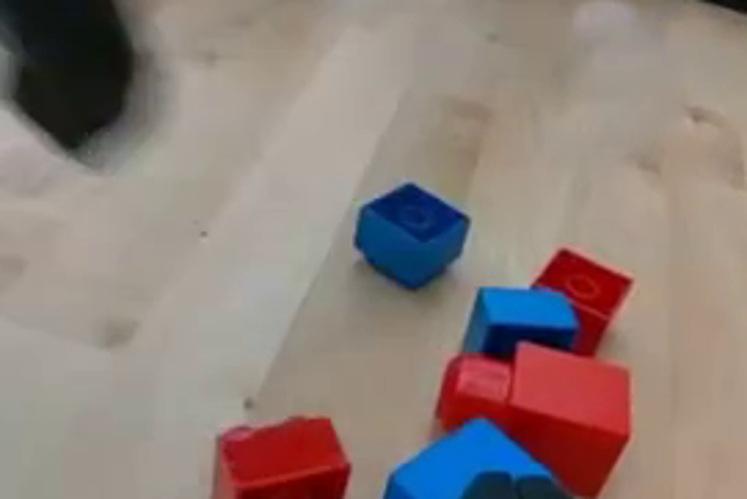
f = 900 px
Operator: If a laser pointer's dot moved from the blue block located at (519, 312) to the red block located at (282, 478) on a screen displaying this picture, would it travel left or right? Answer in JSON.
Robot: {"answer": "left"}
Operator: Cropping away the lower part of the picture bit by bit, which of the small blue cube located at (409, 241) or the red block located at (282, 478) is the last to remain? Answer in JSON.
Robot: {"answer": "the small blue cube"}
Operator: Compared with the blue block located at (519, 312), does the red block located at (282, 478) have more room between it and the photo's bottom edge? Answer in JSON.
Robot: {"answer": "no"}
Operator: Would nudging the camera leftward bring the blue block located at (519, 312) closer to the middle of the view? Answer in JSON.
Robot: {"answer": "no"}
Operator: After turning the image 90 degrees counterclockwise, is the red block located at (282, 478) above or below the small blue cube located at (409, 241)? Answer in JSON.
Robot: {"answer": "below"}
